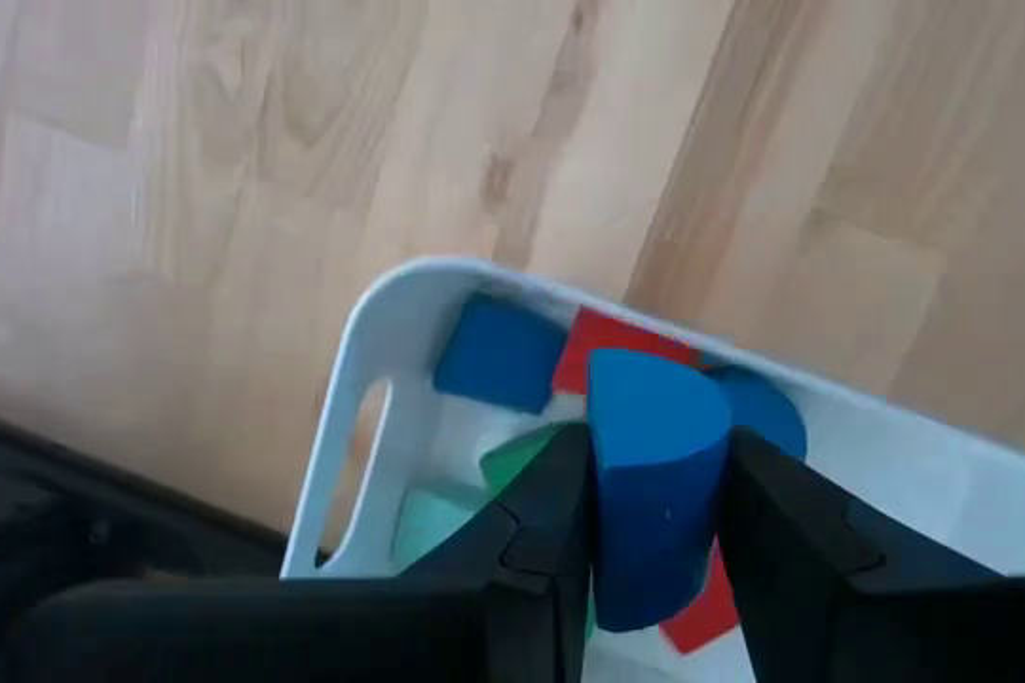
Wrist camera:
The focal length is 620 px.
Any idea how wide the blue block @ x=503, y=348 is?
A: 2 centimeters B: 6 centimeters C: 10 centimeters D: 3 centimeters
Answer: D
I want to know how far the white bin @ x=1020, y=513 is from the red block @ x=596, y=332.
A: 11 centimeters B: 16 centimeters
Answer: B
Guess how far the red block @ x=596, y=332 is from the lens.
A: 18 centimeters B: 2 centimeters C: 9 centimeters D: 4 centimeters
Answer: A
